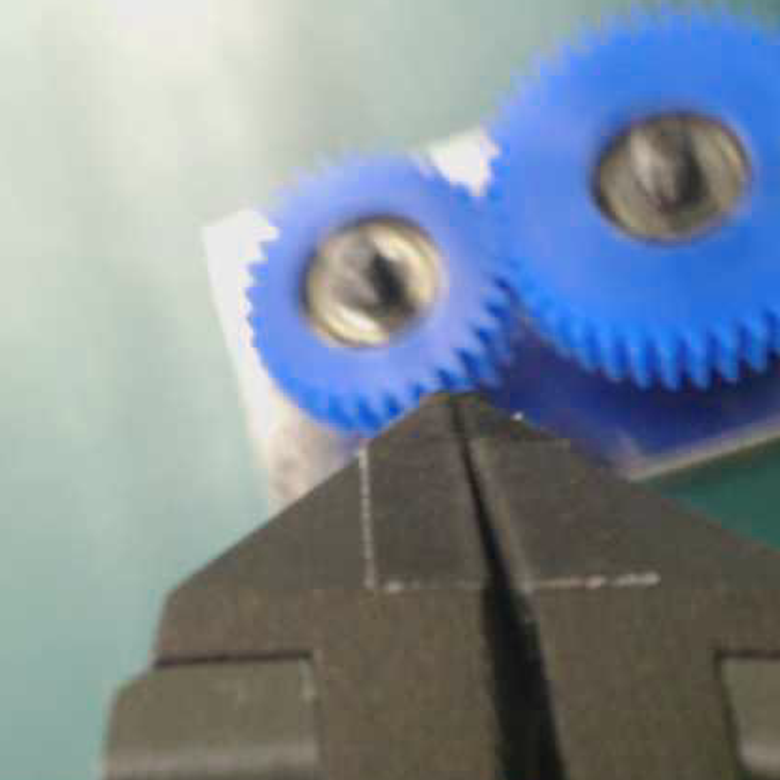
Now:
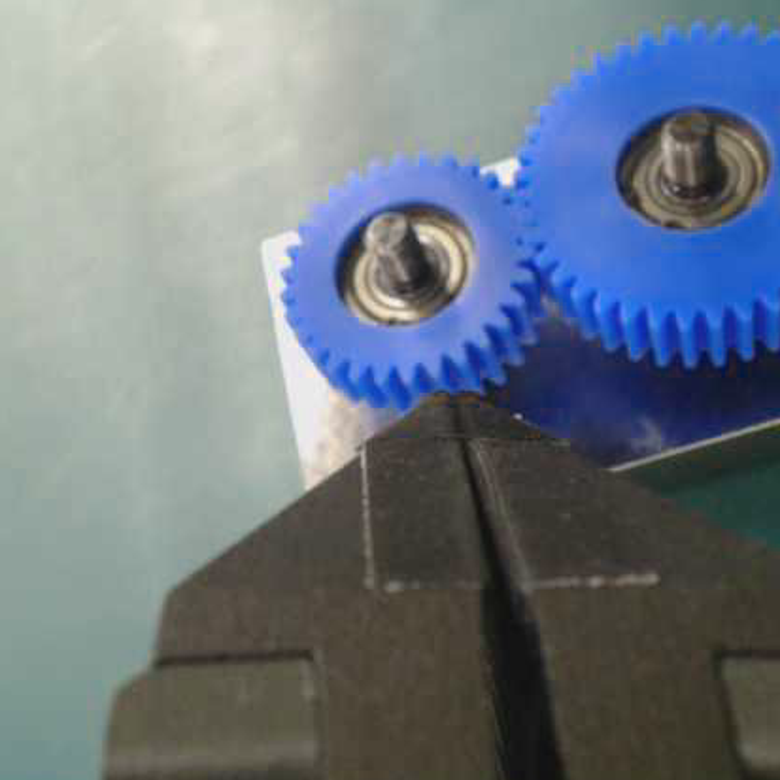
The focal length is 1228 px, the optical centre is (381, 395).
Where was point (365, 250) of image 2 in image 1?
[328, 268]
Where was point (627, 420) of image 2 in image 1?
[607, 439]
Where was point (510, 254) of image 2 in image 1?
[482, 270]
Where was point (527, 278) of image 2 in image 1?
[500, 298]
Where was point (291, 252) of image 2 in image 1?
[253, 268]
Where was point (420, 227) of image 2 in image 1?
[386, 242]
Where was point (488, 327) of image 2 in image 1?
[460, 352]
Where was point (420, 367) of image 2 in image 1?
[389, 393]
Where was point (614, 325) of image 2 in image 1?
[592, 347]
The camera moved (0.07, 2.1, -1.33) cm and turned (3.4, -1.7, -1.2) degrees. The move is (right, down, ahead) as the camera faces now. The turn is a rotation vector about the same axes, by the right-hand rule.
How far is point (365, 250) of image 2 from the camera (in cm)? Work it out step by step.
In image 1: (328, 268)
Lens distortion: small
With the camera's turn undone = (328, 268) rotated by (-3.4, 1.7, 1.2) degrees = (367, 341)
Parallax in y = 341 - 250 = 91 px
Pixels from centre = 341 - 395 = -54 px
Depth = (focal length * move down - pixels from centre * move ahead) / parallax = (1228 * 2.1 - (-54) * (-1.33)) / 91 = (2578.8 - 71.82) / 91 = 2506.98 / 91 = 27.5 cm
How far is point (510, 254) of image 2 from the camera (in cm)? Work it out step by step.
In image 1: (482, 270)
Lens distortion: small
With the camera's turn undone = (482, 270) rotated by (-3.4, 1.7, 1.2) degrees = (520, 346)
Parallax in y = 346 - 254 = 92 px
Pixels from centre = 346 - 395 = -49 px
Depth = (focal length * move down - pixels from centre * move ahead) / parallax = (1228 * 2.1 - (-49) * (-1.33)) / 92 = (2578.8 - 65.17) / 92 = 2513.63 / 92 = 27.3 cm
